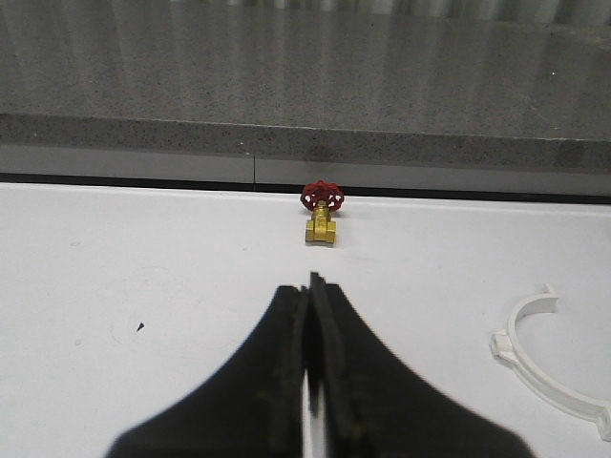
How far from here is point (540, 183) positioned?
24.23 inches

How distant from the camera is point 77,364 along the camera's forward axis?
0.391 meters

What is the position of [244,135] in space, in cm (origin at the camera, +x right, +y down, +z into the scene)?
(-7.4, -8.8, 56.3)

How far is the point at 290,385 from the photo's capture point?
7.6 centimetres

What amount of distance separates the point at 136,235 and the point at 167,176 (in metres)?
0.108

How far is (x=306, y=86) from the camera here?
2.190 ft

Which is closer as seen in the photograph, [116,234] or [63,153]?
[116,234]

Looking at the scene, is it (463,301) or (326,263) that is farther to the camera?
(326,263)

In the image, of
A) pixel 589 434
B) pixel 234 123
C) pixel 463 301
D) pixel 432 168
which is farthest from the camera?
pixel 432 168

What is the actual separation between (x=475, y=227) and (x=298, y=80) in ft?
1.059

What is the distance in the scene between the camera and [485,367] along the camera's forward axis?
40.6cm

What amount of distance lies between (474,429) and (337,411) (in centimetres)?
1.9

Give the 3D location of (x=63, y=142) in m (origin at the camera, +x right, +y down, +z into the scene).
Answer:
(-0.295, -0.079, 0.574)

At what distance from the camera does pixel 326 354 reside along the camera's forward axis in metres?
0.087

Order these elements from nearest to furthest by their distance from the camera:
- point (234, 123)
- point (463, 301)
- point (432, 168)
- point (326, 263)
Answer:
1. point (463, 301)
2. point (326, 263)
3. point (234, 123)
4. point (432, 168)

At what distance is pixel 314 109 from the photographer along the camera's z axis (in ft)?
1.978

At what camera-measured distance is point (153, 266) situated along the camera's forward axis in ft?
1.610

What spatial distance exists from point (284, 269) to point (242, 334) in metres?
0.094

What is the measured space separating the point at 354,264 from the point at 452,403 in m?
0.440

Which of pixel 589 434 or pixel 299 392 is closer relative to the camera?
pixel 299 392

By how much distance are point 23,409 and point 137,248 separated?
19.4 centimetres

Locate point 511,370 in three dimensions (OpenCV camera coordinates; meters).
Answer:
(0.176, 0.140, 0.405)

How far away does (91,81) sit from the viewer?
64.4cm
